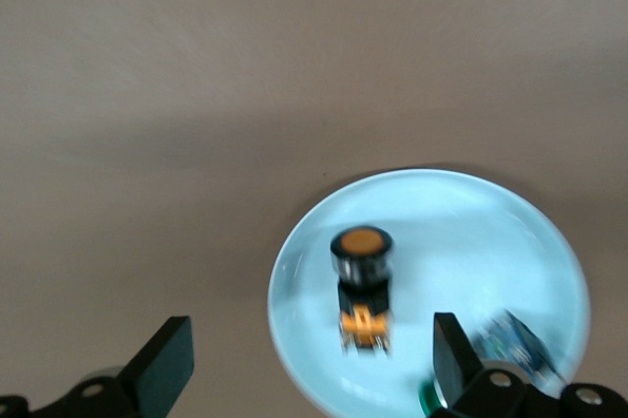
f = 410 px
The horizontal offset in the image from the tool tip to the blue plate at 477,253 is 9cm right.
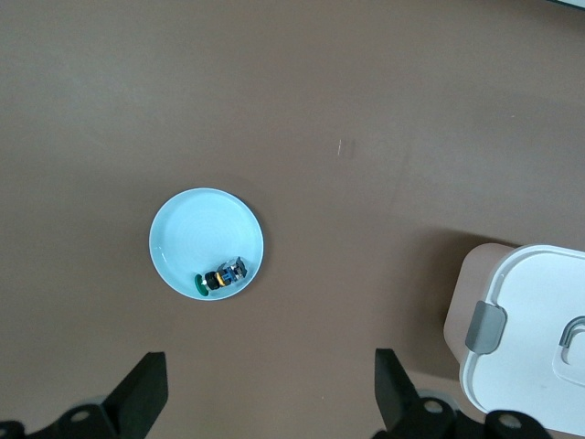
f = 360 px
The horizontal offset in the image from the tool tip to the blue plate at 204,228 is 14cm left.
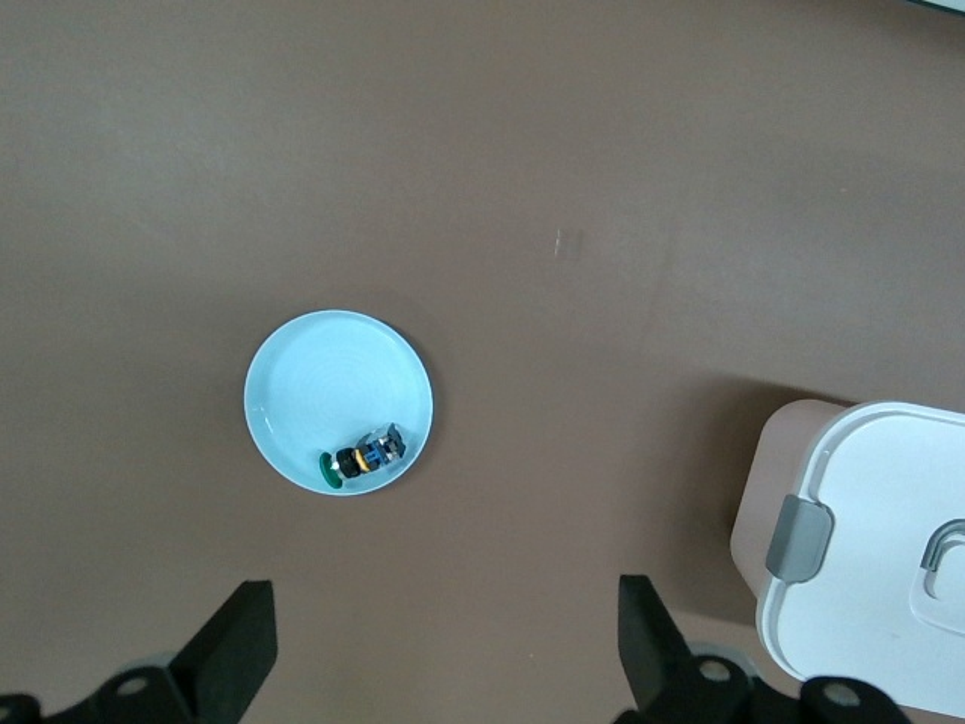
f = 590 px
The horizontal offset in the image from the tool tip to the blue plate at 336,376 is 14cm left.
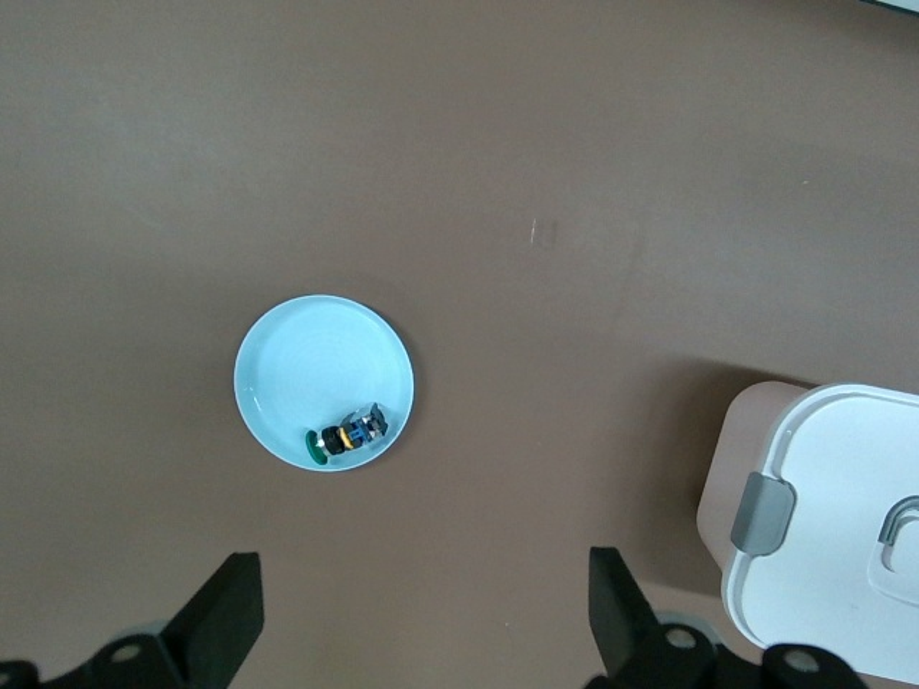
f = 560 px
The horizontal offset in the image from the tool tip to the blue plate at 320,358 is 14cm left.
